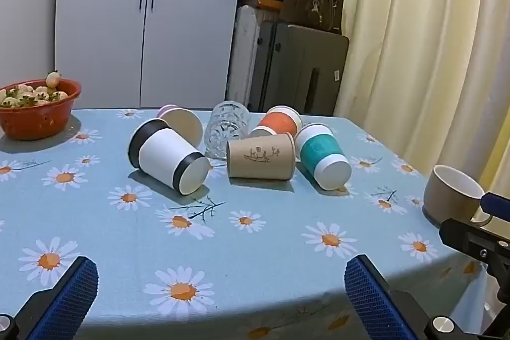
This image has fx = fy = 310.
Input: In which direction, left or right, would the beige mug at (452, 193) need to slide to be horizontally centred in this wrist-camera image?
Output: left
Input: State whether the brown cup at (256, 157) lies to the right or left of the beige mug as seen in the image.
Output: left
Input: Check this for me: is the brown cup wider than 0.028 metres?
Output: yes
